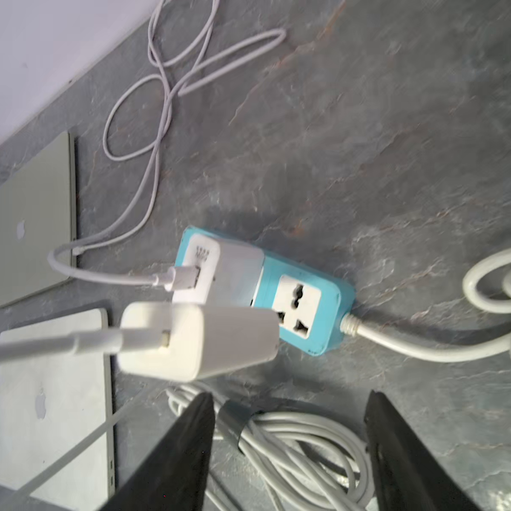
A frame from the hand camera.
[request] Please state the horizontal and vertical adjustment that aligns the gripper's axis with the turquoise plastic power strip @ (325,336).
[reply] 2.5 centimeters to the right / 4.5 centimeters down.
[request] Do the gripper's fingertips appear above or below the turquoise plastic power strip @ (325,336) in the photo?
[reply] Below.
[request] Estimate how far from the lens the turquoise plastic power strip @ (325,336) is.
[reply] 19.0 centimeters.
